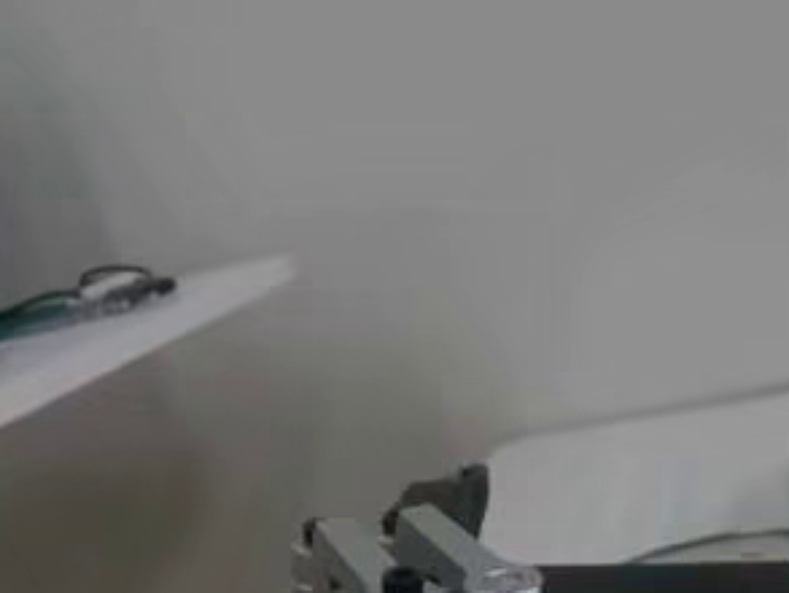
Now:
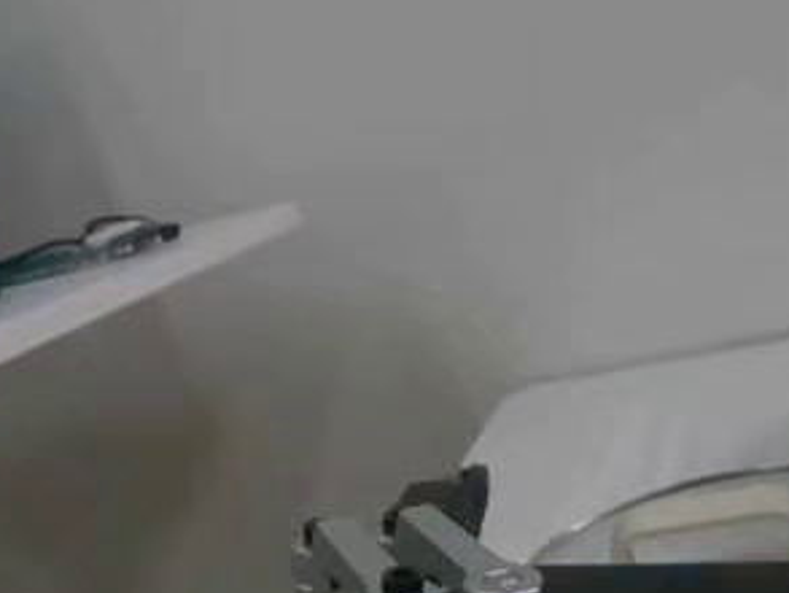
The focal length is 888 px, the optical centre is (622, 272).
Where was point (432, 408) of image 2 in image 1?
[424, 457]
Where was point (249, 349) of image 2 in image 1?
[240, 396]
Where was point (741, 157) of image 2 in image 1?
[735, 213]
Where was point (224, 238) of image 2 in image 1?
[220, 293]
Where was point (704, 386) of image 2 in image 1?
[696, 441]
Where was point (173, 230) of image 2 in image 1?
[169, 284]
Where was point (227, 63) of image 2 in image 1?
[225, 113]
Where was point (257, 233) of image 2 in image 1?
[253, 287]
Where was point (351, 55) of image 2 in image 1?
[349, 107]
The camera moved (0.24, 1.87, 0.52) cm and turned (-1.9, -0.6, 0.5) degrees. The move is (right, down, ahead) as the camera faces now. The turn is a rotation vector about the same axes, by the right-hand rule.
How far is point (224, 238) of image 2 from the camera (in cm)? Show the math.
In image 1: (220, 293)
Lens distortion: small
Corrected for the turn = (220, 293) rotated by (1.9, 0.6, -0.5) degrees = (231, 267)
Shift in y = 267 - 238 = 29 px
Pixels from centre = 267 - 272 = -5 px
Depth = (focal length × move down - pixels from centre × move ahead) / shift = (888 × 1.87 - (-5) × 0.52) / 29 = (1660.56 - (-2.6)) / 29 = 1663.16 / 29 = 57.4 cm
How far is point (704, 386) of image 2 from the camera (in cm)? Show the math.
In image 1: (696, 441)
Lens distortion: small
Corrected for the turn = (696, 441) rotated by (1.9, 0.6, -0.5) degrees = (706, 410)
Shift in y = 410 - 386 = 24 px
Pixels from centre = 410 - 272 = 138 px
Depth = (focal length × move down - pixels from centre × move ahead) / shift = (888 × 1.87 - 138 × 0.52) / 24 = (1660.56 - 71.76) / 24 = 1588.8 / 24 = 66.2 cm
